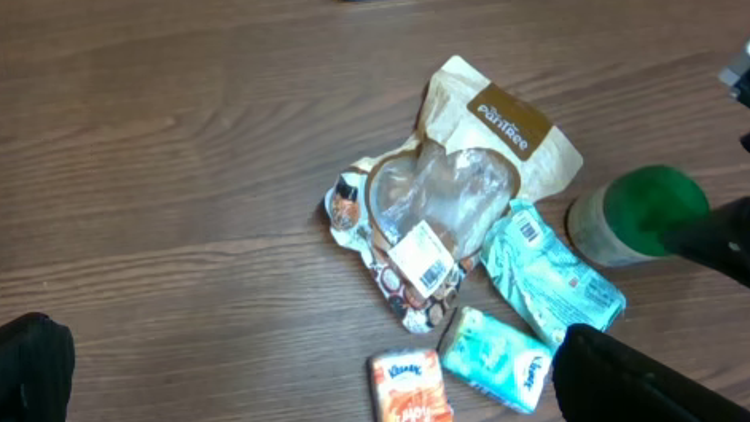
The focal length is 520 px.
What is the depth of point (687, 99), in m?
0.500
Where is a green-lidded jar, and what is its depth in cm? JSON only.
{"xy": [620, 218], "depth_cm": 38.0}
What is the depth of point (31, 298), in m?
0.420
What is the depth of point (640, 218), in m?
0.372
